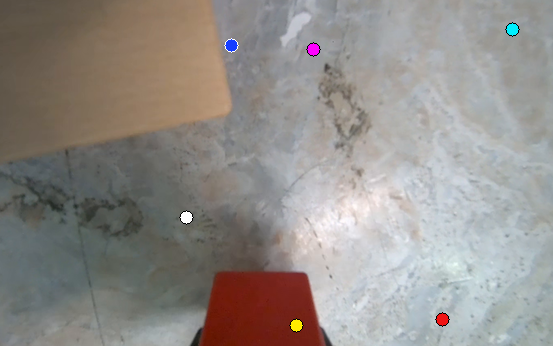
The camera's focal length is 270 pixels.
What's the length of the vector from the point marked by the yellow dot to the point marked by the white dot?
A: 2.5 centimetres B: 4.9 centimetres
B
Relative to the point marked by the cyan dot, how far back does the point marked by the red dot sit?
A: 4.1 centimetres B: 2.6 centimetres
B
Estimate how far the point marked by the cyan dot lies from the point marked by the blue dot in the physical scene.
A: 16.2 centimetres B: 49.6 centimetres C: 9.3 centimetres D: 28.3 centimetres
C
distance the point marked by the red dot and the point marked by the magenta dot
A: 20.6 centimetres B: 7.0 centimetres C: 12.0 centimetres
C
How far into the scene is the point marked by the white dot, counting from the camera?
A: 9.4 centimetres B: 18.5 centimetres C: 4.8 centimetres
A
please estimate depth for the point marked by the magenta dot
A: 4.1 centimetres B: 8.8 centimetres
B
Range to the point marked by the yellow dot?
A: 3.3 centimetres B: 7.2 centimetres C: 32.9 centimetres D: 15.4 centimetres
B
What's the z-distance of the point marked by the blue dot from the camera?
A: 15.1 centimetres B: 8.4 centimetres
B
